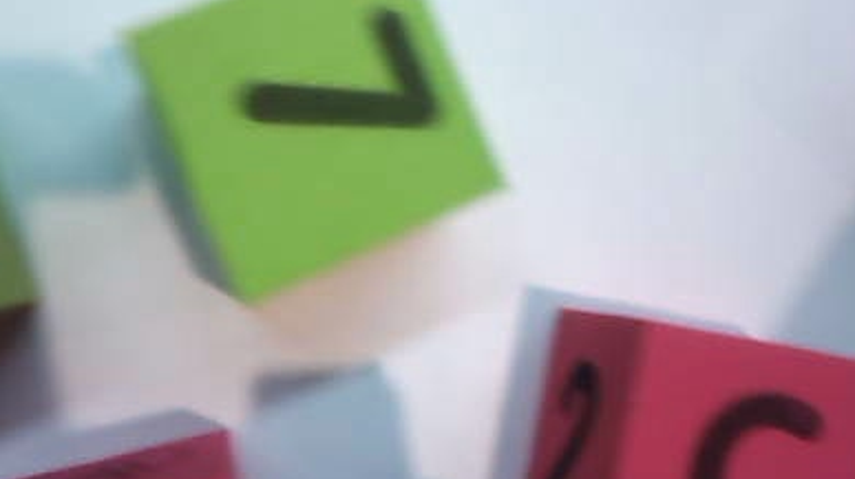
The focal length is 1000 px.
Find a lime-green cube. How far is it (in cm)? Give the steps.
Position in the image: (317, 115)
Edges: (182, 170), (449, 60)
Span in the image = sqrt((449 - 182)^2 + (170 - 60)^2) = 289 px
True span: about 4.8 cm
Depth = focal length * true span / span in the image = 1000 * 4.8 / 289 = 16.6 cm
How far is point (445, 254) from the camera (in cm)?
22.2
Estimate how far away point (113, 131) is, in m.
0.209
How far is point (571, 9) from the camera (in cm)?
23.0
